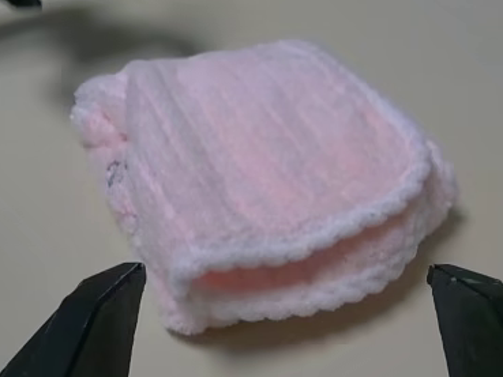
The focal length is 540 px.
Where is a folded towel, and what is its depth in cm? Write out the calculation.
Pixel: (256, 168)
Opposite edges: (124, 233), (401, 113)
Size in the image = sqrt((401 - 124)**2 + (233 - 113)**2) = 302 px
True size ~ 13.0 cm
Distance from the camera = focal length * true size / size in the image = 540 * 13.0 / 302 = 23.2 cm
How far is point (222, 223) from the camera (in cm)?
18.7
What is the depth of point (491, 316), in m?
0.095
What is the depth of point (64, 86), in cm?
34.0
